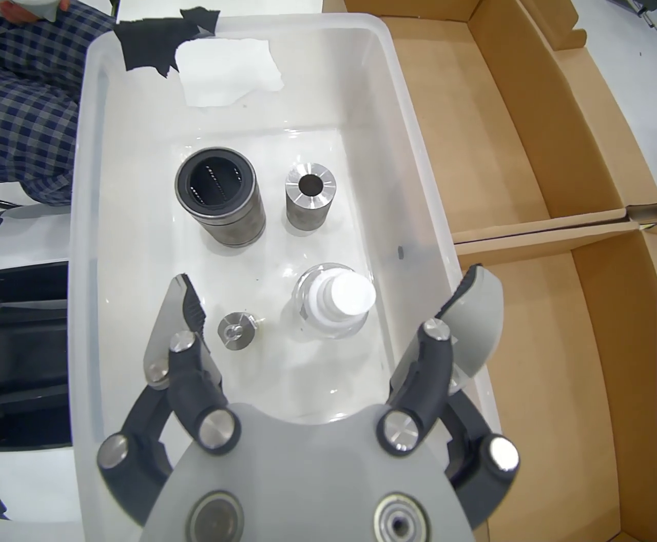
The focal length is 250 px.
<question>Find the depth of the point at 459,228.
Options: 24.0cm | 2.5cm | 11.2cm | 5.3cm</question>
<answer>24.0cm</answer>
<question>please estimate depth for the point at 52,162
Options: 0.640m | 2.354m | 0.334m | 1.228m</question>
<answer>0.334m</answer>
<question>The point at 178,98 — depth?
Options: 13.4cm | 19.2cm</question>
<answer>19.2cm</answer>
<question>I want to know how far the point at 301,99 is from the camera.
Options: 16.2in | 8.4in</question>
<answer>8.4in</answer>
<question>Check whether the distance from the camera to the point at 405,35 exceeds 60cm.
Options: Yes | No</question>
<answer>No</answer>
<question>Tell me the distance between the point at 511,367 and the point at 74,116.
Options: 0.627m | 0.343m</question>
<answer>0.627m</answer>
